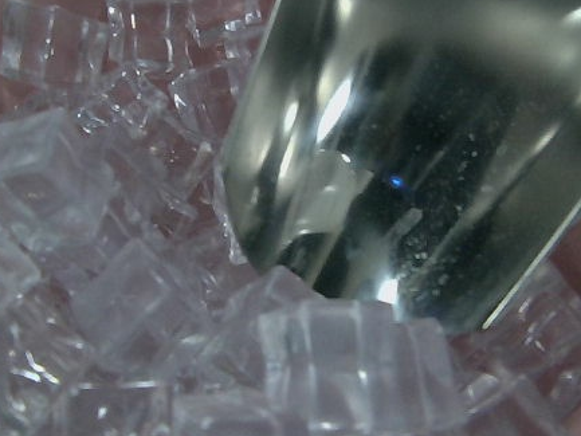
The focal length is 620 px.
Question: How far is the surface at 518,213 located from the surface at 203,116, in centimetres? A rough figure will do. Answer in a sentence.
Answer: That's roughly 11 centimetres.

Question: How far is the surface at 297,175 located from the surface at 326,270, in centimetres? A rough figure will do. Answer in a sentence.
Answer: That's roughly 3 centimetres.

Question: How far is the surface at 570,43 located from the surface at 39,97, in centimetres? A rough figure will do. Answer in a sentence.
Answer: That's roughly 16 centimetres.

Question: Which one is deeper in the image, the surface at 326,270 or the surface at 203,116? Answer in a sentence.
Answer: The surface at 203,116 is more distant.

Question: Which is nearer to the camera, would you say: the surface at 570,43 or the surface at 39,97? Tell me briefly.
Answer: The surface at 570,43, it seems.

